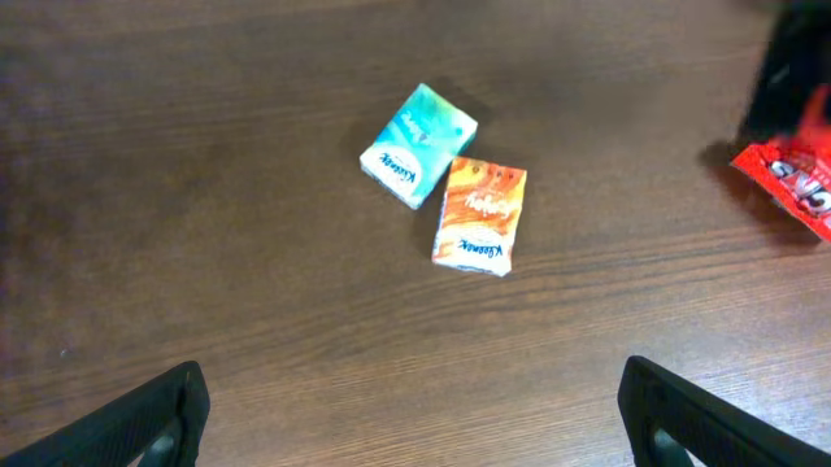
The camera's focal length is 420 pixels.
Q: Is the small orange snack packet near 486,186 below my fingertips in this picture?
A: No.
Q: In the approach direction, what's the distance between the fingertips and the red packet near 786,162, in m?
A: 0.237
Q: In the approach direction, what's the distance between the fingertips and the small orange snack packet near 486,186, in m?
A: 0.206
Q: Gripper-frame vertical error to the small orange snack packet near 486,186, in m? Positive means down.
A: +0.026
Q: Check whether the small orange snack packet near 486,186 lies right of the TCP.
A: Yes.
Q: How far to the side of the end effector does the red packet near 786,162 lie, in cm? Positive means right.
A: +27.9
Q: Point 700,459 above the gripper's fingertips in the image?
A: No.
